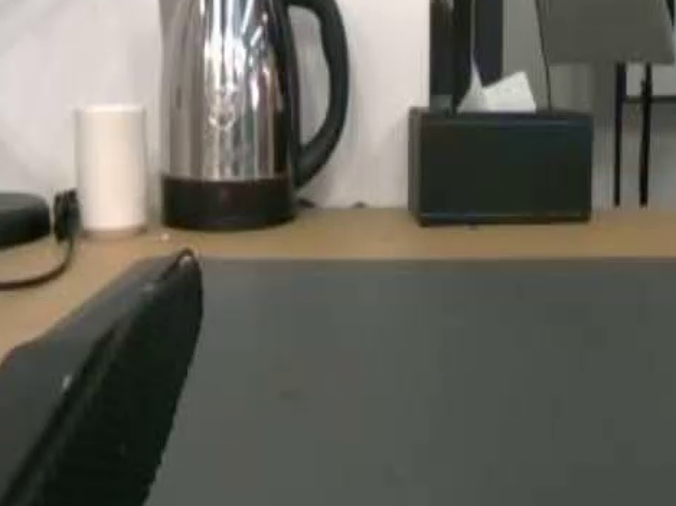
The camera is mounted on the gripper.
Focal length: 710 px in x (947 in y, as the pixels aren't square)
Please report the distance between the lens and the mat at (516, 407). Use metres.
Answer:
0.328
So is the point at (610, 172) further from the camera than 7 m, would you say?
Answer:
no
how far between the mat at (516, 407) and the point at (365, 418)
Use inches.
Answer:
2.8
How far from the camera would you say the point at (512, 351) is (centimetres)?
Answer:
40.0
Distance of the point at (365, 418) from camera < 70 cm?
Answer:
yes
